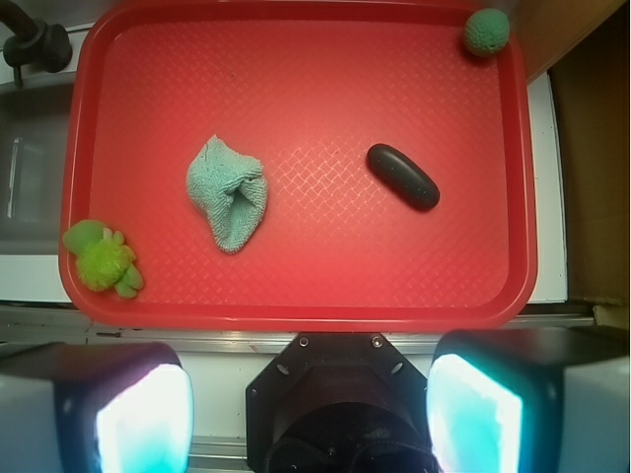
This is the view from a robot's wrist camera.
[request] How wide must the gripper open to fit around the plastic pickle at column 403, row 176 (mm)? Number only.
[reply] 29
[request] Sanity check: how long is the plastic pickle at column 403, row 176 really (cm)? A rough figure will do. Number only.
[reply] 8
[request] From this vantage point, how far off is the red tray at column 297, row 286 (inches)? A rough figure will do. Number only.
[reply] 11
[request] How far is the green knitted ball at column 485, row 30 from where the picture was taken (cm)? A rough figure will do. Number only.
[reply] 27
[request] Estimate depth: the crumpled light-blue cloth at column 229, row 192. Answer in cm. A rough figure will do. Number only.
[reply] 27
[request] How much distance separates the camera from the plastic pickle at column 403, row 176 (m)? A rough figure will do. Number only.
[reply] 0.27
